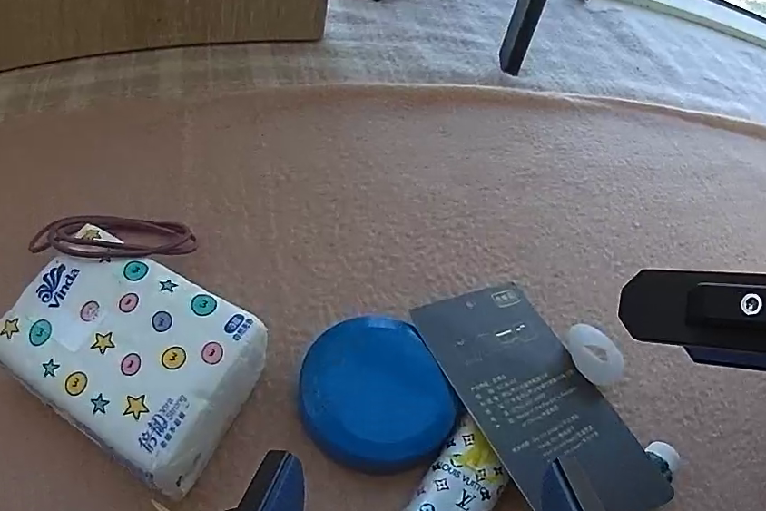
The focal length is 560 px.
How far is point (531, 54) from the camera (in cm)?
33.5
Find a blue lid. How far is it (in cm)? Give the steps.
Position in the image: (376, 400)
Endpoints: (328, 329), (415, 465)
Size in pixels = sqrt((415 - 328)^2 + (465 - 329)^2) = 161 px
Physical size: about 5.0 cm
Depth = focal length * physical size / size in pixels = 560 * 5.0 / 161 = 17.4 cm
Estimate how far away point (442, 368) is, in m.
0.175
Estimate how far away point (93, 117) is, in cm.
21.6
